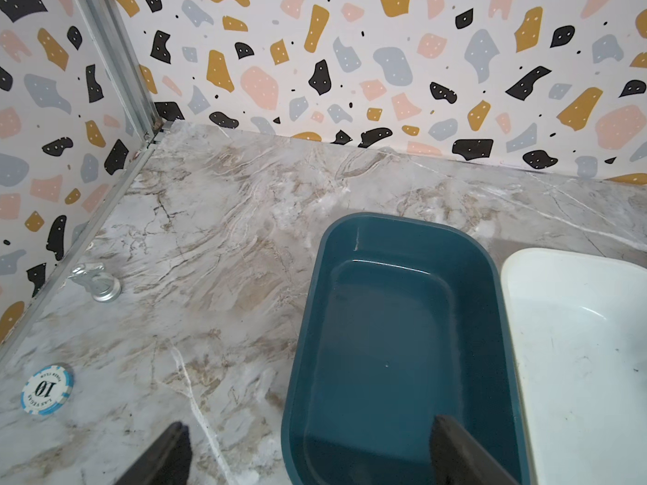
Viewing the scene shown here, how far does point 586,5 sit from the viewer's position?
1.199 ft

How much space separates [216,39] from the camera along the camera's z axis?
42.5 centimetres

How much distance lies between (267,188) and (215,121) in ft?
0.590

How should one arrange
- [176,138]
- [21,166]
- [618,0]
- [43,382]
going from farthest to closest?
1. [176,138]
2. [618,0]
3. [21,166]
4. [43,382]

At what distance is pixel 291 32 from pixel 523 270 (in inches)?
14.86

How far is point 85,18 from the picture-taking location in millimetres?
392

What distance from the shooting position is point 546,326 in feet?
1.097

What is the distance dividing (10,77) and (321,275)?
14.95 inches

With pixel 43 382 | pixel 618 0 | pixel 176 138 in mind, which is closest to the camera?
pixel 43 382

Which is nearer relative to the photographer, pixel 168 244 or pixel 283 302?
pixel 283 302

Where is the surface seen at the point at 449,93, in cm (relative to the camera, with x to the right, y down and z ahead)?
(16.8, -18.8, 44.6)

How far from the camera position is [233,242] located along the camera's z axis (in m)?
0.372

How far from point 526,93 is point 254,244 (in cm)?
39.9

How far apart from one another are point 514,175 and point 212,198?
0.428 metres

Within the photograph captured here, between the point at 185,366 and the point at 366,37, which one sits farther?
the point at 366,37

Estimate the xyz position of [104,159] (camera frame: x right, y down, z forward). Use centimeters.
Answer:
(-32.4, -11.3, 44.6)

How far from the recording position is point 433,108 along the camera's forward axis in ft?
1.516

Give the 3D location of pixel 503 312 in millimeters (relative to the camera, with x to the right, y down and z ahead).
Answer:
(150, 56, 269)

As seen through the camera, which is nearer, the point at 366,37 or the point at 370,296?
the point at 370,296

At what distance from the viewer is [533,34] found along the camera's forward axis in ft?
1.277

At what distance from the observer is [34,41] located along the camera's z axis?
0.335 metres

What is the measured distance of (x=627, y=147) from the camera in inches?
18.56

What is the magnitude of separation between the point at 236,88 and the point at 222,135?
0.068m
